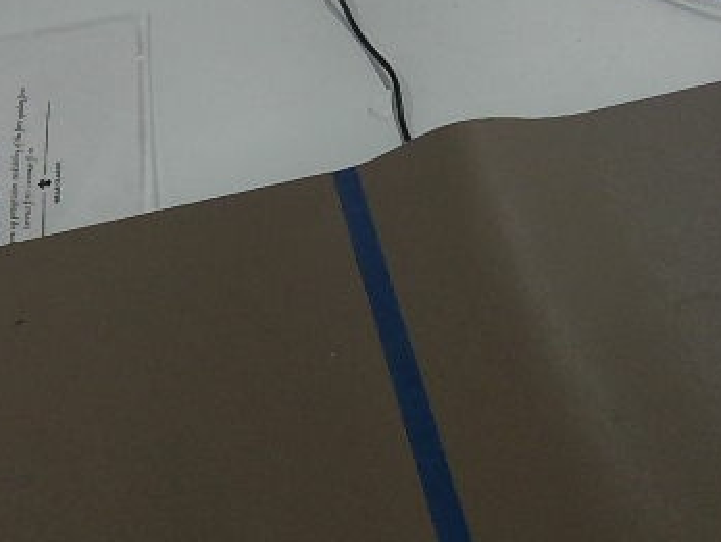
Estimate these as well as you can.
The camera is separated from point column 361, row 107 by 22 inches.
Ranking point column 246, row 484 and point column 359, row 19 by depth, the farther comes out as point column 359, row 19.
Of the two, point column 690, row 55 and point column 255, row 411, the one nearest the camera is point column 255, row 411.
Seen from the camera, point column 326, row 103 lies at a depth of 22 inches.
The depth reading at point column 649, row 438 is 12 inches.
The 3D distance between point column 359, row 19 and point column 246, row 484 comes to 14 inches.
